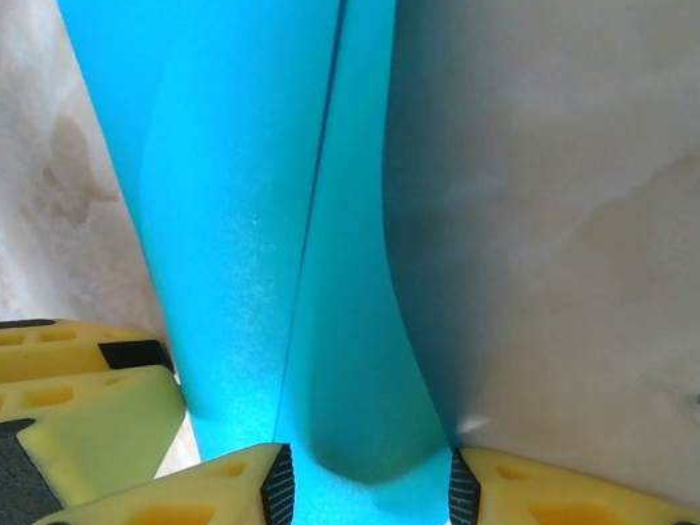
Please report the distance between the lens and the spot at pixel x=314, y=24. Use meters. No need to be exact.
0.08

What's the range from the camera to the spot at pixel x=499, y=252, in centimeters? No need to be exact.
7

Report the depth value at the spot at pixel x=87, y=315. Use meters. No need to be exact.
0.19

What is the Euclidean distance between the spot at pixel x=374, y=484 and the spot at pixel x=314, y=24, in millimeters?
84

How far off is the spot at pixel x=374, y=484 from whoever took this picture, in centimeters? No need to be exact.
10

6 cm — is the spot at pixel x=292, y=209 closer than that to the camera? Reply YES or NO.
NO

